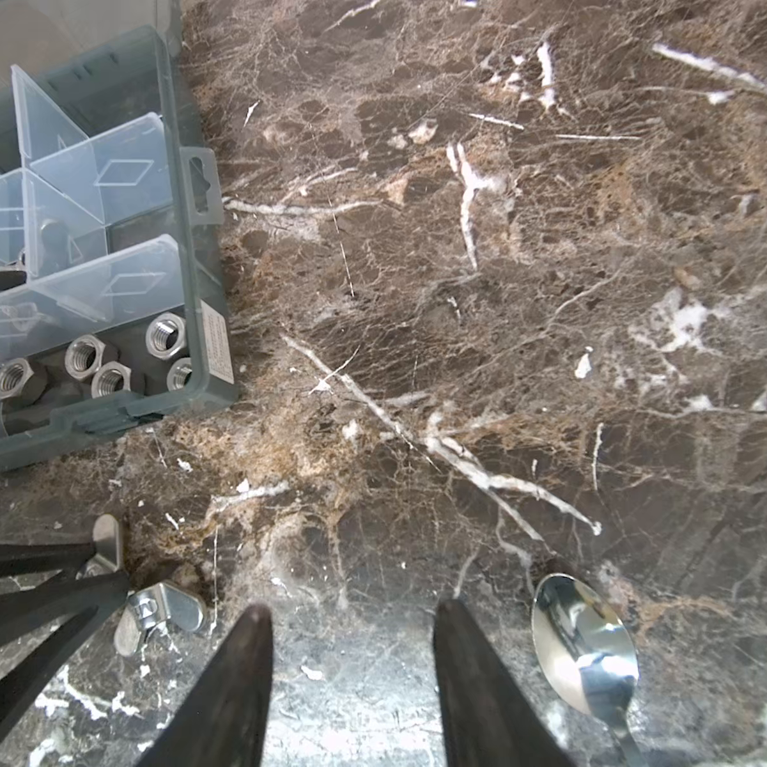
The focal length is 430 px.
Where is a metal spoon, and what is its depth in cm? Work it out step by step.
Position in the image: (581, 645)
Endpoints: (555, 691), (637, 650)
Size in pixels = sqrt((637 - 555)^2 + (691 - 650)^2) = 92 px
True size ≈ 3.5 cm
Depth = focal length * true size / size in pixels = 430 * 3.5 / 92 = 16.4 cm
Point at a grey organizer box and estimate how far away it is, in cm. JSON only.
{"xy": [206, 273], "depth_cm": 21.3}
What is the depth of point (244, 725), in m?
0.072
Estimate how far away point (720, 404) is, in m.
0.185
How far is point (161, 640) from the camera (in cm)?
21.1
